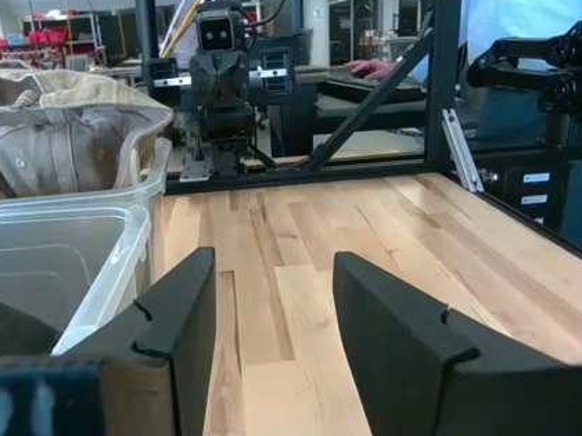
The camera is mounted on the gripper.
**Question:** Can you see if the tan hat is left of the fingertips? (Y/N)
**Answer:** Y

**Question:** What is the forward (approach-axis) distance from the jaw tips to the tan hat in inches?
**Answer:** 10.5

